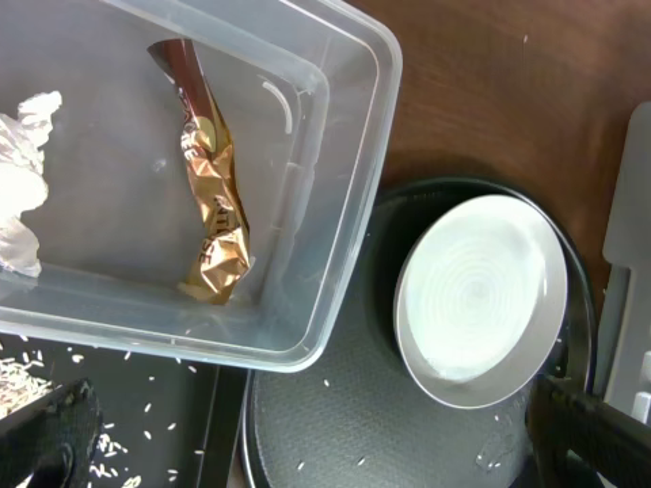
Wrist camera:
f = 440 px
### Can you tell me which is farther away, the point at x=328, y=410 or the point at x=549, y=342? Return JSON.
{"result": "point at x=549, y=342"}

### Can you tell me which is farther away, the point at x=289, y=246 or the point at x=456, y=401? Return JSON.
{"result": "point at x=456, y=401"}

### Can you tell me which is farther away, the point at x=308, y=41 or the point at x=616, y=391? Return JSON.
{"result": "point at x=616, y=391"}

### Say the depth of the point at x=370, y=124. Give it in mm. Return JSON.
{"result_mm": 234}

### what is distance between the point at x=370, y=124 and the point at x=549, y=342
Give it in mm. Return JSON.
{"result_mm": 305}

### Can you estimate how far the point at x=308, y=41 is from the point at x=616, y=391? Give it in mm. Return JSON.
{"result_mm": 435}

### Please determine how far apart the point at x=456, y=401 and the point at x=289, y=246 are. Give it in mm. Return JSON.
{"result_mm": 208}

